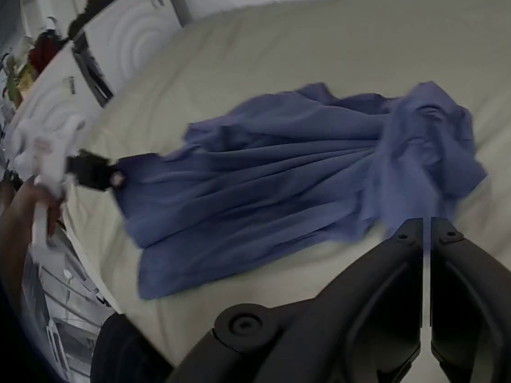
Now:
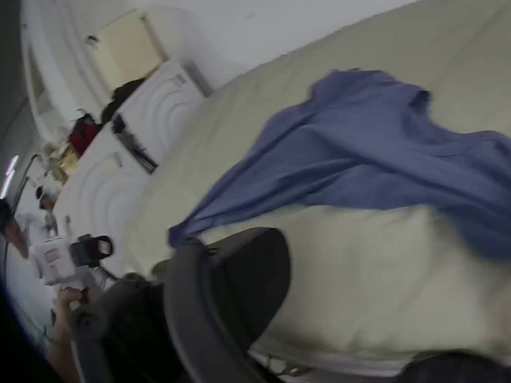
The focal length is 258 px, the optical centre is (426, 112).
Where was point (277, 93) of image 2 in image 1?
[250, 59]
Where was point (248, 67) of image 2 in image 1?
[235, 3]
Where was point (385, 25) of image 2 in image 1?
[402, 10]
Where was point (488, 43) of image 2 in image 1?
out of view
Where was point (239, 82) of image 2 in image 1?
[219, 20]
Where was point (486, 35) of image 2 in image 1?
out of view
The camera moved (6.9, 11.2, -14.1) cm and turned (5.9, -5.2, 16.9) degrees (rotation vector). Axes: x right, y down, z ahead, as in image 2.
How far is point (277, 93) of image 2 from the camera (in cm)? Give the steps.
Same point in image 1: (250, 59)
Lens distortion: too large to triangulate
Depth by eye ≈ 73.8 cm
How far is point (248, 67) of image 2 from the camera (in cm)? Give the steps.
Same point in image 1: (235, 3)
Lens distortion: too large to triangulate
Depth by eye ≈ 128.8 cm
